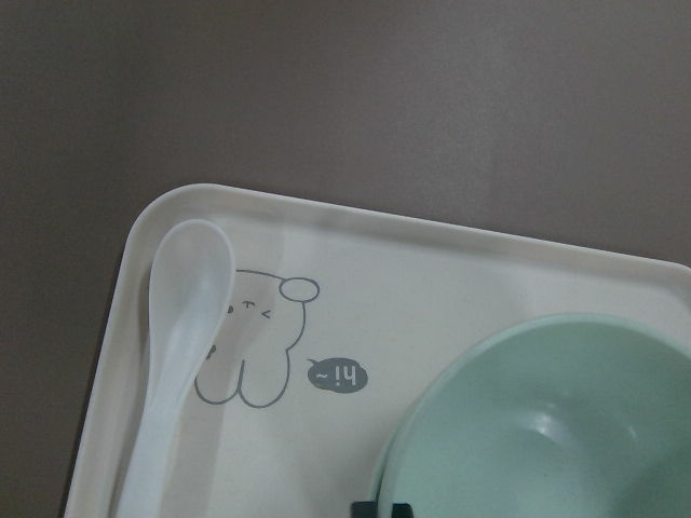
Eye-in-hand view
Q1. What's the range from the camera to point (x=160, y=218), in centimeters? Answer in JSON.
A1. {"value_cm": 23.4}

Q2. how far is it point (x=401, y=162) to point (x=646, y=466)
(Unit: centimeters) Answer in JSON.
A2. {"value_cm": 17.6}

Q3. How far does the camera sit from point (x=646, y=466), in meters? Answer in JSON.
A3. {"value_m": 0.196}

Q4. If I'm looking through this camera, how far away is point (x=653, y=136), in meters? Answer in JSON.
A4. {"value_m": 0.298}

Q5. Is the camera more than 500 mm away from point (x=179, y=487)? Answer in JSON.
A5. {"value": false}

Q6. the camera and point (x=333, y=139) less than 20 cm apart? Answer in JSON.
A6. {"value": false}

